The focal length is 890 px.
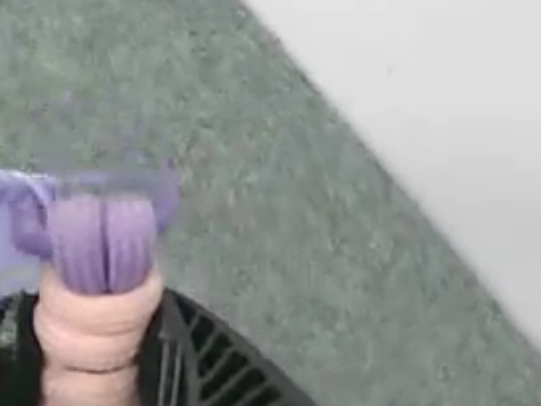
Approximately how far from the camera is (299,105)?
1.526 ft

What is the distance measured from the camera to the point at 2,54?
39.0 cm

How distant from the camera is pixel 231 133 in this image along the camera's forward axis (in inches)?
17.17

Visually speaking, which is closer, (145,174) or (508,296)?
(145,174)

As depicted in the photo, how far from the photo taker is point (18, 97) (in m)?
0.39

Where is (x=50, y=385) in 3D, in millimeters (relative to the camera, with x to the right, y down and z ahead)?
(-30, 25, 121)

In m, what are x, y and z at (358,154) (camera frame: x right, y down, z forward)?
(0.045, -0.025, 0.470)

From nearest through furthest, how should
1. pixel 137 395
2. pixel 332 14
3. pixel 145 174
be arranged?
pixel 137 395 < pixel 145 174 < pixel 332 14

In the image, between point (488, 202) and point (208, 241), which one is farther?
point (488, 202)

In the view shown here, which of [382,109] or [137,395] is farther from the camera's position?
[382,109]

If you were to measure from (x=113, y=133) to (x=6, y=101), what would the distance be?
5.1 centimetres

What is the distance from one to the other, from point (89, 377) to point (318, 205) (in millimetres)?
327

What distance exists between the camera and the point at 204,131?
42.8 centimetres

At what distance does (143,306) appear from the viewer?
12.1 cm

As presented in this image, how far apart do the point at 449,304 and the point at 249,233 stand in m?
0.11

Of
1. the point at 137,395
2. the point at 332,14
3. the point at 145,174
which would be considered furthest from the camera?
the point at 332,14

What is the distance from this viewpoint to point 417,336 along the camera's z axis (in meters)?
0.44

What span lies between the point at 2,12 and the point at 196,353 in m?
0.32

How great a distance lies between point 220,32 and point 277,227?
0.11 metres

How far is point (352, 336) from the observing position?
16.63 inches

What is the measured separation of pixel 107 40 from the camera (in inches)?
16.61

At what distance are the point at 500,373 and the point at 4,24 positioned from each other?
291mm

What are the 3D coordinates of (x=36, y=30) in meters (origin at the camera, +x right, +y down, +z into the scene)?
(-0.109, -0.081, 0.404)
